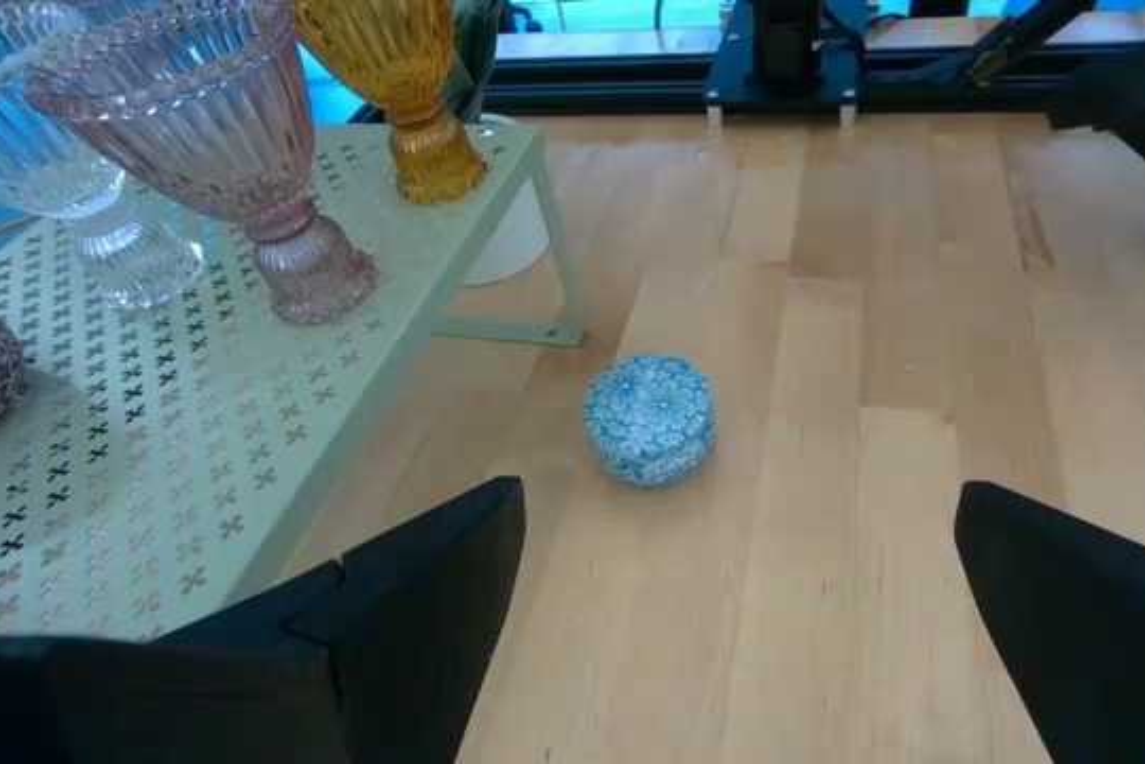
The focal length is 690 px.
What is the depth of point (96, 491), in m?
0.201
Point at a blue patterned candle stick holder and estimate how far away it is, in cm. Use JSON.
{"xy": [647, 402], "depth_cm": 32.4}
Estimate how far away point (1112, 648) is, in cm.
7.3
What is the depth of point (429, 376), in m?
0.408
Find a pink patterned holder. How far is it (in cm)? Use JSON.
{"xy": [174, 88], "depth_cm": 17.1}
